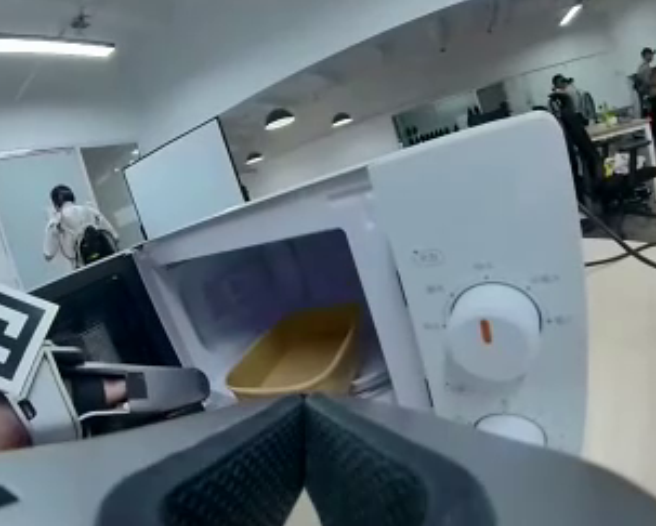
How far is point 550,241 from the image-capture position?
0.11 metres

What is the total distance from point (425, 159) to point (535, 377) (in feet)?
0.36

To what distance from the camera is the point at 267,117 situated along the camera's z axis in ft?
13.01

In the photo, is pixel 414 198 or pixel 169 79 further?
pixel 169 79

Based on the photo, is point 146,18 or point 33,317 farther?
point 146,18

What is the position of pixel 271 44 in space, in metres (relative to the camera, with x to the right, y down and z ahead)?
(-0.519, -2.047, 2.635)

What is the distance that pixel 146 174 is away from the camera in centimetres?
245.5

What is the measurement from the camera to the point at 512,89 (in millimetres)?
3333

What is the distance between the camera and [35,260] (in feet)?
8.37

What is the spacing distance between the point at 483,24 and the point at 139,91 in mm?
4226

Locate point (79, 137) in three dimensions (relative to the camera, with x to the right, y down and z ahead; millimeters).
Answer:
(-2765, -1348, 2894)

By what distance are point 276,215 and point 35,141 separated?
3945 millimetres

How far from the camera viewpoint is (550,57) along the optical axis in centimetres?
305.4

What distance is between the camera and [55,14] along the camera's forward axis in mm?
1907

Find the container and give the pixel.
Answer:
(295, 358)

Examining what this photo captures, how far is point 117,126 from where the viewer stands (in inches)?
128.38

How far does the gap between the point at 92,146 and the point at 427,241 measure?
13.687 feet

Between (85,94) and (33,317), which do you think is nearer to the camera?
(33,317)
